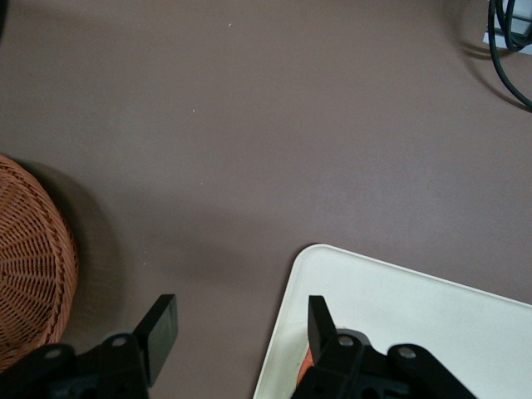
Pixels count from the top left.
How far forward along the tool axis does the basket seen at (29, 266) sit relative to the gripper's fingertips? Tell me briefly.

Roughly 217 mm.

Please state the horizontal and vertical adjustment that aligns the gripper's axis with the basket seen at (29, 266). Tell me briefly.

Shift 275 mm left and 60 mm down.

